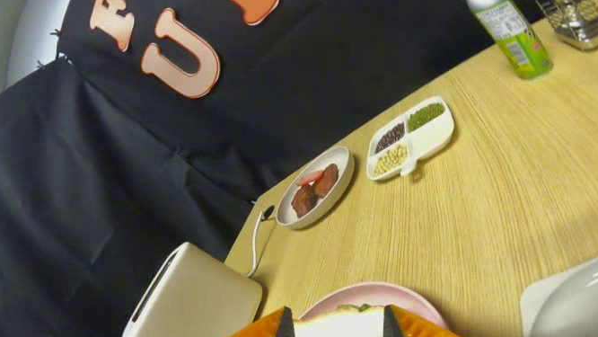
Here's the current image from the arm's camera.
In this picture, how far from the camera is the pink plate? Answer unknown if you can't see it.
23.7 cm
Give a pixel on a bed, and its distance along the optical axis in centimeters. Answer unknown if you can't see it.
unknown
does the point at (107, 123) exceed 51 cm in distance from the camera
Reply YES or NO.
YES
